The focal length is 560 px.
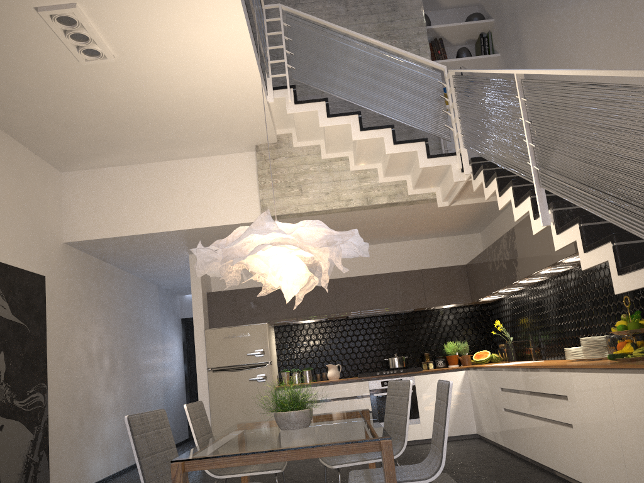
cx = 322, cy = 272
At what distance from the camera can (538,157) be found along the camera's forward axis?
3300 millimetres

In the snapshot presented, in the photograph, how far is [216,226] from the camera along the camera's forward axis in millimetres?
6206

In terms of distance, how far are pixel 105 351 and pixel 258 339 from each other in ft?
6.32

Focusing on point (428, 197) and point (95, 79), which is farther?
point (428, 197)

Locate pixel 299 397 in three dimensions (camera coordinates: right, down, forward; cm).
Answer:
(-14, 77, 340)

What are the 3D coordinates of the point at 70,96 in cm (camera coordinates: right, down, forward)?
(-214, -150, 474)

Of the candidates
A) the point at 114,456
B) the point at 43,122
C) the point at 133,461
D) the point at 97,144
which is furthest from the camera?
the point at 133,461

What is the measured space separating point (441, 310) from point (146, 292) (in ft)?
15.1

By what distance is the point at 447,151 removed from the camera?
6.03m

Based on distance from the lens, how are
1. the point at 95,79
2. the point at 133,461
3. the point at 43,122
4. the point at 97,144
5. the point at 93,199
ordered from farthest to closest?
1. the point at 133,461
2. the point at 93,199
3. the point at 97,144
4. the point at 43,122
5. the point at 95,79

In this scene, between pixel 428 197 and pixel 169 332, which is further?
pixel 169 332

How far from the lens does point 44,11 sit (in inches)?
142

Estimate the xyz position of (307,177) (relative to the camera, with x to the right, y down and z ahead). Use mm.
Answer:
(-161, -1034, 6055)

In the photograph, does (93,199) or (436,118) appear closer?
(436,118)

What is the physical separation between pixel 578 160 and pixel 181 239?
4.80m

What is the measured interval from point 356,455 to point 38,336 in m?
3.47

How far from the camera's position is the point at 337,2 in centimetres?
640

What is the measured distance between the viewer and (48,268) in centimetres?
580

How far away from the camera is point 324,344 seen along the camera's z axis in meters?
7.78

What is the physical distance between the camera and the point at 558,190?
121 inches

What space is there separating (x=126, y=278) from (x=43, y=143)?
112 inches

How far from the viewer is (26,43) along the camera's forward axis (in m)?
3.97

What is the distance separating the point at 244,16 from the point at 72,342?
406 cm
